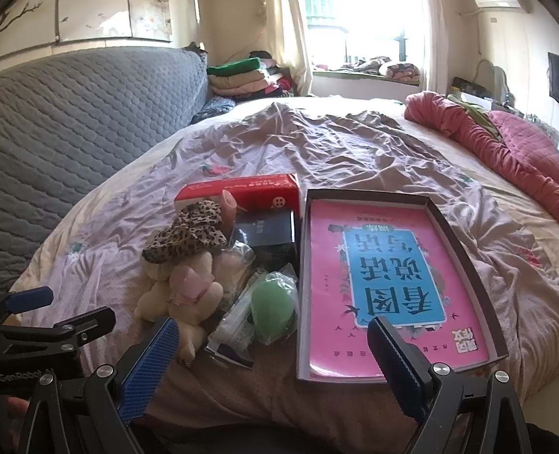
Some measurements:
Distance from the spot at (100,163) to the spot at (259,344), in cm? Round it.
80
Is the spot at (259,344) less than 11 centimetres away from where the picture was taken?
no
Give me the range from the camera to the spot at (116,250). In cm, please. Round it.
35
